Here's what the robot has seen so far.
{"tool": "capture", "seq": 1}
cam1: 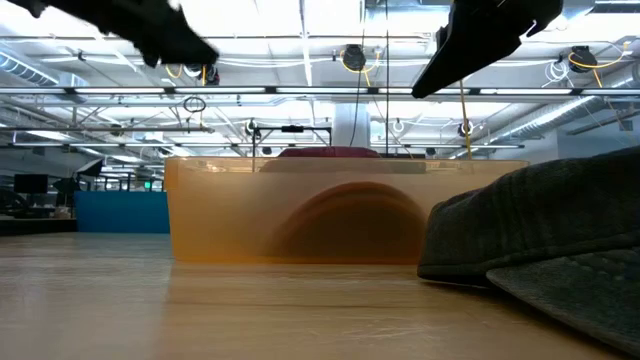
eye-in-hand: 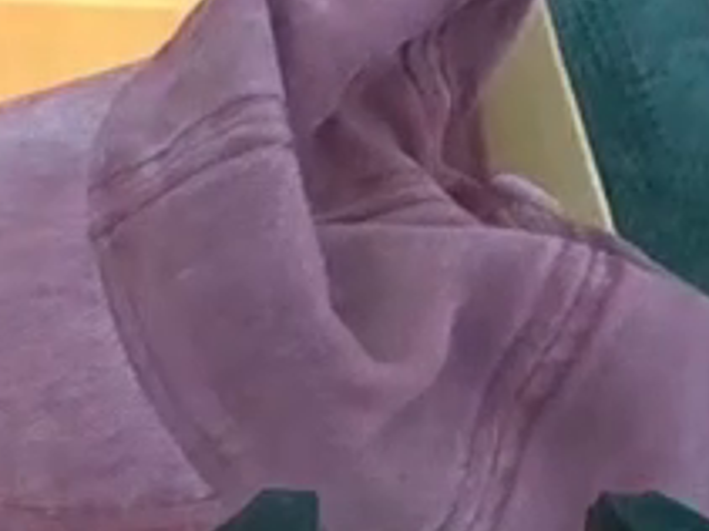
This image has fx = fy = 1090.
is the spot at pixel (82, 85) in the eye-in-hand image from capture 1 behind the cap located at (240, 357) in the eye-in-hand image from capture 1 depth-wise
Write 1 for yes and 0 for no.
1

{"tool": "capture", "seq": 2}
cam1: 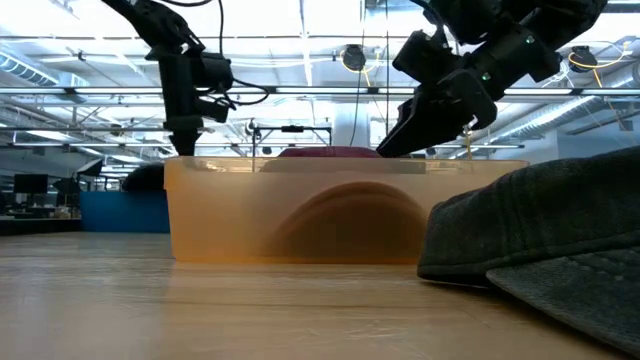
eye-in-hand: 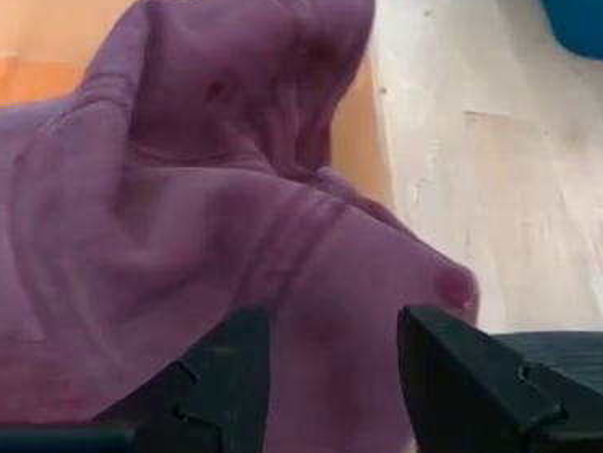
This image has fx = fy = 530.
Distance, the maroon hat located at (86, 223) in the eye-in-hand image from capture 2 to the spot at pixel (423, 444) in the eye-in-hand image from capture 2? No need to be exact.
Close to 3 inches.

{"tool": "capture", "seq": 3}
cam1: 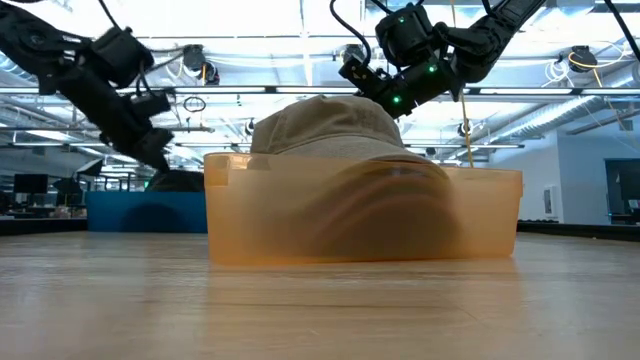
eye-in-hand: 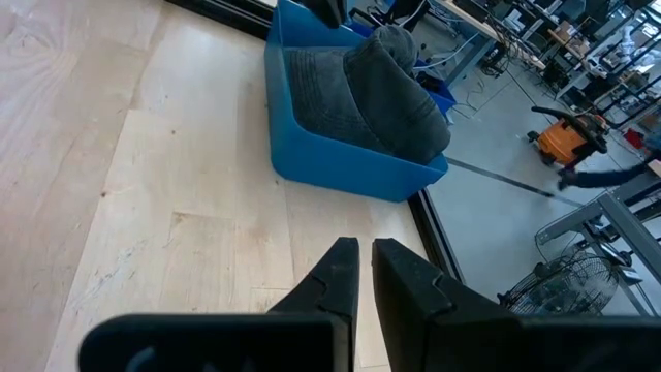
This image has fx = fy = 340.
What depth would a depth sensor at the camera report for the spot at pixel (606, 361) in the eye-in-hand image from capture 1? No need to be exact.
It's 7 inches away.

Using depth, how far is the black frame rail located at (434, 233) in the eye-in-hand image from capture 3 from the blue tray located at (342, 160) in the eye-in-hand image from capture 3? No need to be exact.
roughly 5 inches

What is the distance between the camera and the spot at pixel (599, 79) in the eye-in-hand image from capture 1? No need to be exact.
Roughly 12 inches from the viewpoint.

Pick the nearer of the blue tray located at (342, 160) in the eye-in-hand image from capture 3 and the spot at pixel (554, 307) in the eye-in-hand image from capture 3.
I'd say the blue tray located at (342, 160) in the eye-in-hand image from capture 3.

